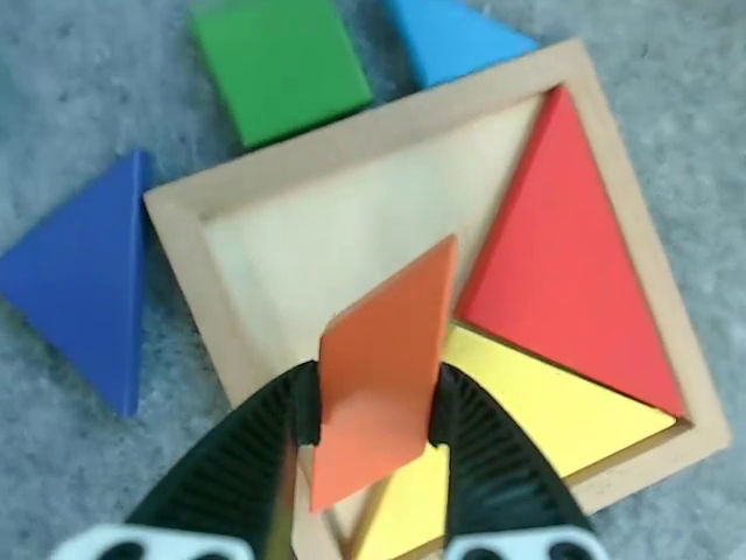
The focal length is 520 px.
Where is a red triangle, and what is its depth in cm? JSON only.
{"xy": [560, 281], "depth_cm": 14.0}
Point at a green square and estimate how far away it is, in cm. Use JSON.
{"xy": [281, 64], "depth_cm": 13.0}
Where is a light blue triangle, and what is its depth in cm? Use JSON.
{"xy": [449, 35], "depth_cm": 13.7}
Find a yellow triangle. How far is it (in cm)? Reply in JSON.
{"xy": [548, 408], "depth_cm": 14.1}
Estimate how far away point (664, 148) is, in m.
0.155
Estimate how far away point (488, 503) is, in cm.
8.4
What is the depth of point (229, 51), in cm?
12.8
